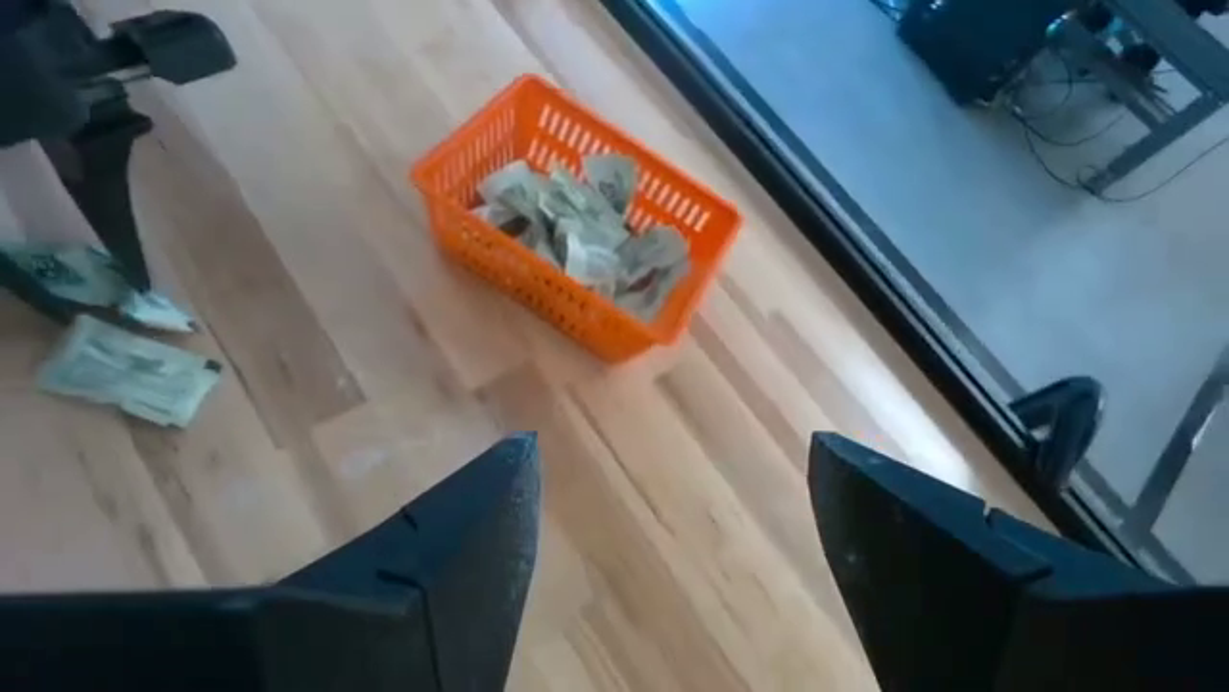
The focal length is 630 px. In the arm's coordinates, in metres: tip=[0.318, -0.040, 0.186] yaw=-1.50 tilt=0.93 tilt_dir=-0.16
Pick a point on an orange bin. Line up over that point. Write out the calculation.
Orange bin: at (530, 125)
Spot straight below the gripper: (513, 610)
Offset right in the picture ~ -0.020 m (measured in the arm's xy plane; from this camera angle, the point appears right of the landing spot)
Offset up in the picture ~ 0.259 m
Picture right, in the arm's axes = (cos(yaw), sin(yaw)) = (cos(-1.50), sin(-1.50)) = (0.071, -0.997)
Picture up, in the arm's axes = (-sin(yaw), cos(yaw)) = (0.997, 0.071)
Move = offset right * picture right + offset up * picture up = -0.020 * (0.071, -0.997) + 0.259 * (0.997, 0.071) = (0.257, 0.038) m
New position = tip + move = (0.318, -0.040) + (0.257, 0.038) = (0.575, -0.002) m
Length of the move = sqrt(0.257**2 + 0.038**2) = 0.260 m
Lined up to begin with (within 0.02 m)? 0.260 >= 0.02, so no
